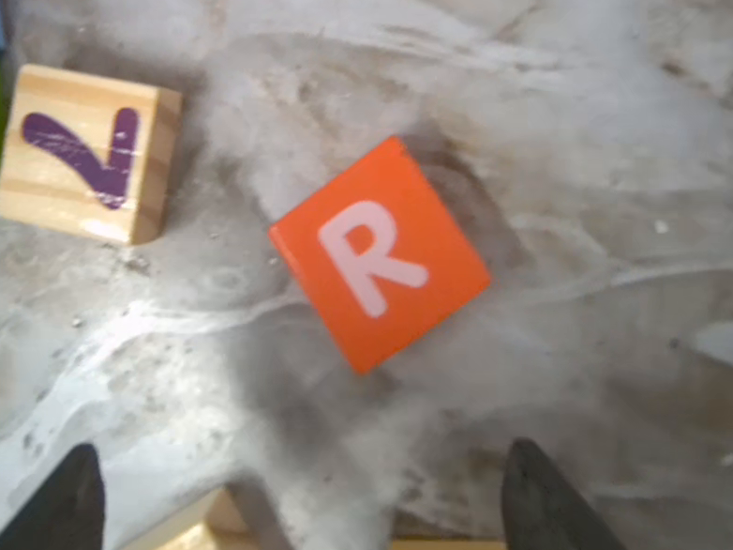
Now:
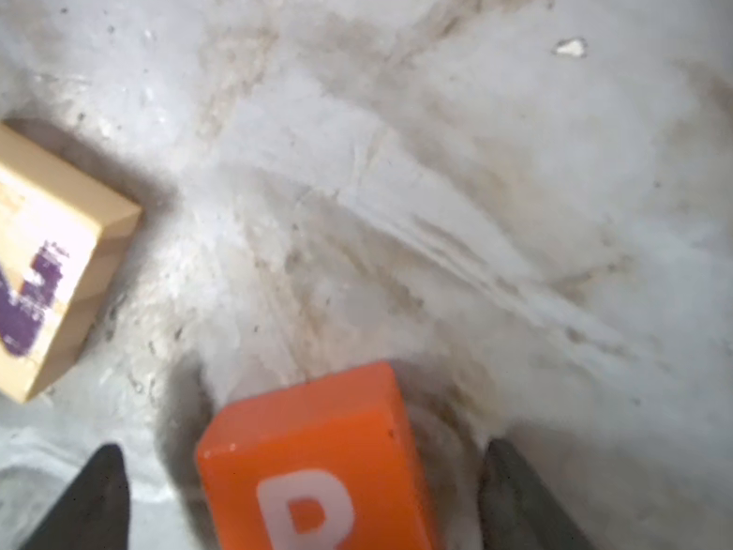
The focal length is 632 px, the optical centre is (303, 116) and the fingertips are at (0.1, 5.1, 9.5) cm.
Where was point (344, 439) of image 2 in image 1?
[374, 177]
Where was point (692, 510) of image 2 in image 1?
[648, 162]
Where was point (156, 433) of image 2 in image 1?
[232, 266]
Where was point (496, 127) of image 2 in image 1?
out of view
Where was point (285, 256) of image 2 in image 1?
[297, 91]
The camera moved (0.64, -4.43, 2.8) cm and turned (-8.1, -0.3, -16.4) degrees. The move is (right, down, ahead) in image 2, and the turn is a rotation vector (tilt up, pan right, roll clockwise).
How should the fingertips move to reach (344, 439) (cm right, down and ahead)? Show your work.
Same point in image 1: (374, 177)
Lens distortion: small
Without the rotation = (374, 177) rotated by (8.1, 0.3, 16.4) degrees = (370, 107)
Disparity in y = 107 - 439 = -332 px
Pixels from centre = 107 - 116 = -9 px
Depth = (focal length * move down - pixels from centre * move ahead) / disparity = (632 * (-4.43) - (-9) * 2.8) / (-332) = (-2799.76 - (-25.2)) / (-332) = -2774.56 / (-332) = 8.4 cm
Right of the camera ~ 0.5 cm
Down from the camera ~ 4.0 cm
Offset = (right, down, depth) - fingertips = (0.5, 4.0, 8.4) - (0.1, 5.1, 9.5) = (0.4, -1.1, -1.1) cm
Would closing now pinch that exact spot? maybe
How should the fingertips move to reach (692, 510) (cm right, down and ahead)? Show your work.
Same point in image 1: (648, 162)
Lens distortion: small
Without the rotation = (648, 162) rotated by (8.1, 0.3, 16.4) degrees = (634, 169)
Disparity in y = 169 - 510 = -341 px
Pixels from centre = 169 - 116 = 53 px
Depth = (focal length * move down - pixels from centre * move ahead) / disparity = (632 * (-4.43) - 53 * 2.8) / (-341) = (-2799.76 - 148.4) / (-341) = -2948.16 / (-341) = 8.6 cm
Right of the camera ~ 5.3 cm
Down from the camera ~ 5.0 cm
Offset = (right, down, depth) - fingertips = (5.3, 5.0, 8.6) - (0.1, 5.1, 9.5) = (5.2, -0.1, -0.9) cm
Would closing now pinch that exact spot? no
